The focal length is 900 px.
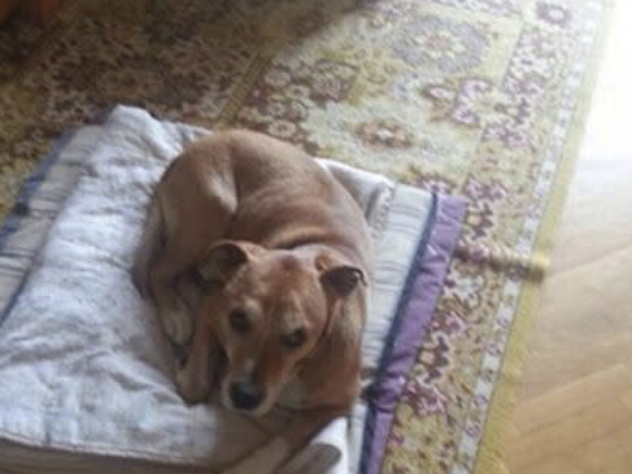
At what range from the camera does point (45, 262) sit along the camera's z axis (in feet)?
5.91

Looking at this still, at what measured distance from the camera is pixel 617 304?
6.68 ft

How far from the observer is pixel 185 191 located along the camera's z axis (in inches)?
71.3

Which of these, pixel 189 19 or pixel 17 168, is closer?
pixel 17 168

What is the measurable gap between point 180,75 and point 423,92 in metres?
0.67

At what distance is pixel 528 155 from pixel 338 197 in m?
0.72

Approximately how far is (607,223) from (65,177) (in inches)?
51.3

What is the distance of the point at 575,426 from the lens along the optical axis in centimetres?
181

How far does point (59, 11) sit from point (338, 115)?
0.88m

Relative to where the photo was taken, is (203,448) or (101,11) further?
(101,11)

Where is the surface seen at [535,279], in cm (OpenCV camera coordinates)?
(50, 10, 205)

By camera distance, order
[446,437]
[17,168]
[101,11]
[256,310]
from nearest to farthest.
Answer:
[256,310], [446,437], [17,168], [101,11]

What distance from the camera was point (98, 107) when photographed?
2.31m

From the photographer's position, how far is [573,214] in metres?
2.22

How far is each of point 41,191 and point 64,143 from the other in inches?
6.7

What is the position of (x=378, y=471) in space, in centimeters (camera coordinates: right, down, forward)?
(12, 44, 169)

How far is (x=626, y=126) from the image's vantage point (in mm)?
2482

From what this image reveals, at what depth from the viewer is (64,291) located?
1749mm

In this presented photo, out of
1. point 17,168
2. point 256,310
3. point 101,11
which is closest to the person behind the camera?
point 256,310

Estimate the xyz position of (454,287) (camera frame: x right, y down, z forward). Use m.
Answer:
(0.31, 0.11, 2.01)

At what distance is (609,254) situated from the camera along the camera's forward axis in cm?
214

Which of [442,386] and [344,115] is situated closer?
[442,386]

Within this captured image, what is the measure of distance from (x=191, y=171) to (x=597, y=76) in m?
1.36
